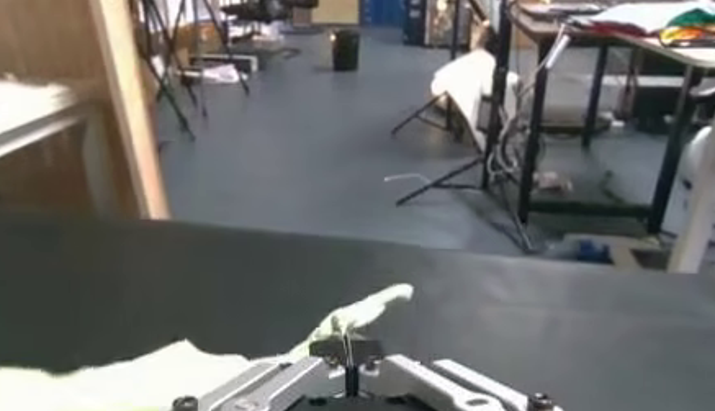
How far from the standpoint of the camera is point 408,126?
3455mm

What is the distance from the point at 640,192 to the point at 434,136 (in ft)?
3.837

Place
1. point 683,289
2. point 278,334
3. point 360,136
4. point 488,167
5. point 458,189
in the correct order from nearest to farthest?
point 278,334, point 683,289, point 488,167, point 458,189, point 360,136

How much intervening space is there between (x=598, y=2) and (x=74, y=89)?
2469 mm

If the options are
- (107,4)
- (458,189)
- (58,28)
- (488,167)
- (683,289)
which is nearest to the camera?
(683,289)

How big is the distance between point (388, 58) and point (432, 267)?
532.5cm

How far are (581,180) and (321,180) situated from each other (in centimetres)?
124.5

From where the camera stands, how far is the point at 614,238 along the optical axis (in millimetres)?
2084

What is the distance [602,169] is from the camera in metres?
2.763

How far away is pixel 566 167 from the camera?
278.6 cm

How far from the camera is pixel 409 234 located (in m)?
2.143

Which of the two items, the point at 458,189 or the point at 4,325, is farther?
the point at 458,189

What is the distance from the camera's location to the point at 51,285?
399mm

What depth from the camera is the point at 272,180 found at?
269.5 centimetres

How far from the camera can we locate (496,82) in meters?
2.089

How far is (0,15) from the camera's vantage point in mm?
1271

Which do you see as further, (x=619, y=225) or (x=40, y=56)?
(x=619, y=225)

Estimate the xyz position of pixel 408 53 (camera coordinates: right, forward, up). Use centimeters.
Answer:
(51.4, 567.8, 157.5)

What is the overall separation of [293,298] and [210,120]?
346.4 centimetres

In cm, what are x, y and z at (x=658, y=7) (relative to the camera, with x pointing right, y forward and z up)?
(80.9, 151.6, 53.3)

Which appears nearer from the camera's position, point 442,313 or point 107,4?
point 442,313

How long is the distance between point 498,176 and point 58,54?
5.819ft

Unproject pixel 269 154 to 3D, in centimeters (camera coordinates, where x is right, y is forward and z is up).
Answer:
(-50.8, 304.6, 28.6)
